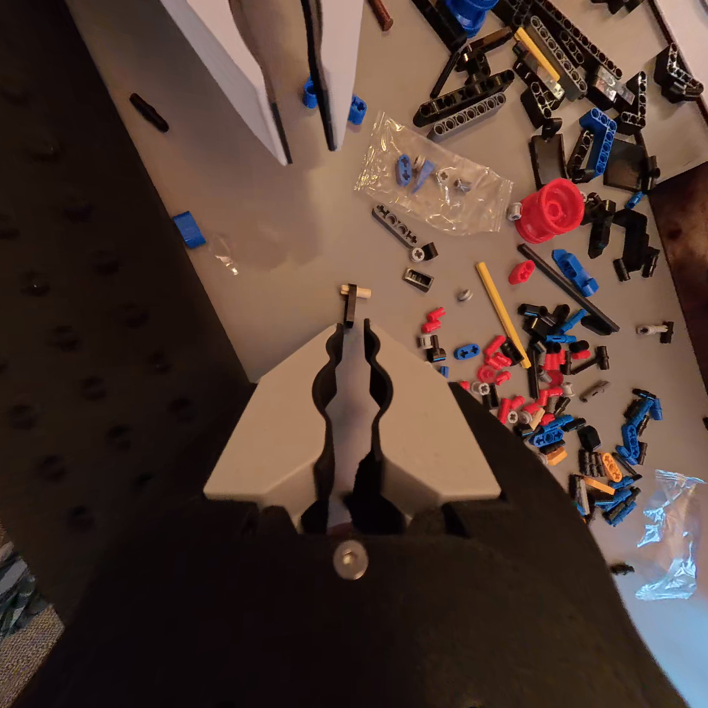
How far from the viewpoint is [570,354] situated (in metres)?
0.194

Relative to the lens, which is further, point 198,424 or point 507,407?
point 507,407

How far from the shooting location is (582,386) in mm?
200

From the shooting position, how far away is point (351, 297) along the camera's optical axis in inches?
6.04

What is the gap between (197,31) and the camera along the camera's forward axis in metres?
0.083

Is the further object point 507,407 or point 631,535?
point 631,535

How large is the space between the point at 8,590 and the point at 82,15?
281mm

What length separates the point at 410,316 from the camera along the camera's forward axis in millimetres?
169

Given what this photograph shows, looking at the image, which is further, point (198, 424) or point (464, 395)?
point (198, 424)

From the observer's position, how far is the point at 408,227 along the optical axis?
0.165 meters

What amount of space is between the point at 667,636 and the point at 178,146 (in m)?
0.442

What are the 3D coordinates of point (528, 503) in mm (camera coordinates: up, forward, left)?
(-31, 62, -37)

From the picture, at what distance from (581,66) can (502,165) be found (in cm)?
9.9

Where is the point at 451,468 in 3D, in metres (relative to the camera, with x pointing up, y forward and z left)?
(-0.026, 0.069, -0.023)

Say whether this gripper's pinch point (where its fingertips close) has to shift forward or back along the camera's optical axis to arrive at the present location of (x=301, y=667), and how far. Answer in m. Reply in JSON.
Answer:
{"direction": "back", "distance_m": 0.114}

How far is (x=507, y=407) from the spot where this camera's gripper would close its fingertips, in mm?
107

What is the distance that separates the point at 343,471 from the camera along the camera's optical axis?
0.158 m

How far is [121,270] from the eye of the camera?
116mm

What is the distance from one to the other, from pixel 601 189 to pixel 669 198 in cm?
4.7

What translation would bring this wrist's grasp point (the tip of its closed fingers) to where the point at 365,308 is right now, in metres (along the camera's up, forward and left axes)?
(0.010, 0.010, -0.006)

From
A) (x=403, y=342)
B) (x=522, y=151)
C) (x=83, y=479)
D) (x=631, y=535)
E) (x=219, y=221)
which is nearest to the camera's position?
(x=83, y=479)

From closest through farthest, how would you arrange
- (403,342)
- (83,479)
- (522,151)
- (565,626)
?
(565,626) < (83,479) < (403,342) < (522,151)

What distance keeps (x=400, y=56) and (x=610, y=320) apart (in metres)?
0.209

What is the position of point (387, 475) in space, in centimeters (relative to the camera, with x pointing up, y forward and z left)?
(-2.9, 7.2, -0.8)

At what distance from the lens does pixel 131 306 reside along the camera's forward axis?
11.7cm

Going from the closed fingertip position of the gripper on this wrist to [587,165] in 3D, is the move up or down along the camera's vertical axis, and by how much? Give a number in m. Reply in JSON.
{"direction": "up", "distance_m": 0.112}
